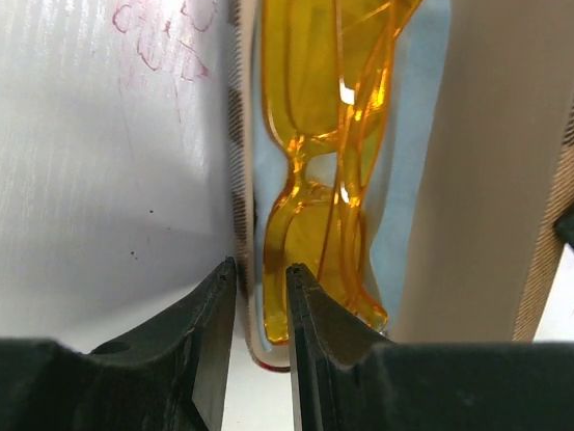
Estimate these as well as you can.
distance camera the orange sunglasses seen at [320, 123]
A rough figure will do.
It's about 0.14 meters away.
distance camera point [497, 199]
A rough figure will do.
It's about 0.12 meters away.
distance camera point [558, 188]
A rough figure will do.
It's about 0.10 meters away.
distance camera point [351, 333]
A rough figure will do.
It's about 0.08 meters away.
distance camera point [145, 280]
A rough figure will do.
It's about 0.14 meters away.
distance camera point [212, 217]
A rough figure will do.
It's about 0.14 meters away.
